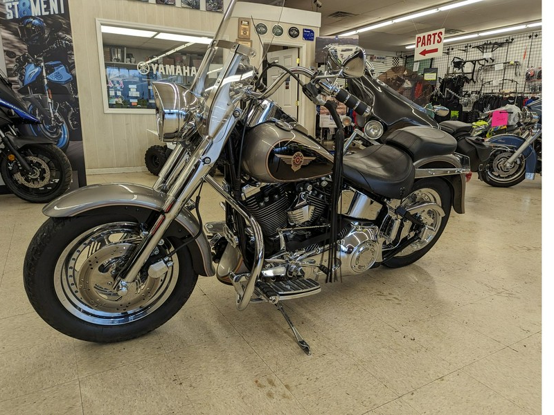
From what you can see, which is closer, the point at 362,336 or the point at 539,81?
the point at 362,336

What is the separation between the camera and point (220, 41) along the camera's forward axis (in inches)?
61.2

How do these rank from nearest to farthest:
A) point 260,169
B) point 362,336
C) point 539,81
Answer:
point 260,169, point 362,336, point 539,81

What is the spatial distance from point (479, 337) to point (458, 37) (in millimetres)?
12171

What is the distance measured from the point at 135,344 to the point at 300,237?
2.90 ft

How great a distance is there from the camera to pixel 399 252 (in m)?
2.31

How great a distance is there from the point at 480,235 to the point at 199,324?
99.7 inches

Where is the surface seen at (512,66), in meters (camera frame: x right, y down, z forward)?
(6.07, -3.63, 9.83)

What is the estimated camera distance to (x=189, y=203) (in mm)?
1649

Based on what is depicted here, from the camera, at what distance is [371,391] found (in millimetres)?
1418

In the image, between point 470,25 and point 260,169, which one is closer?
point 260,169

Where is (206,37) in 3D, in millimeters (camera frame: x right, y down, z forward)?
(-1158, -2798, 6129)

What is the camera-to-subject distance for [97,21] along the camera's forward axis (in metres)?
5.30

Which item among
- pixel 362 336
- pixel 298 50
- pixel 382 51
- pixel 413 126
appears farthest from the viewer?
pixel 382 51

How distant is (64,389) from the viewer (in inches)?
53.4

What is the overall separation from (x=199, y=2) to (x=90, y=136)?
2710mm

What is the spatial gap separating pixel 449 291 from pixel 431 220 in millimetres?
463

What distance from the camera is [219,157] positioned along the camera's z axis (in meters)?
1.53

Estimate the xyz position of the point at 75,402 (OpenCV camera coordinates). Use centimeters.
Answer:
(-71, 69, 130)

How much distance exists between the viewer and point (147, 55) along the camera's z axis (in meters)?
5.93

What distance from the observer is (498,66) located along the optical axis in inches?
397

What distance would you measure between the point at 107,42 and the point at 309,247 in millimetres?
5359

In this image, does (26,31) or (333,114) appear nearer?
(333,114)
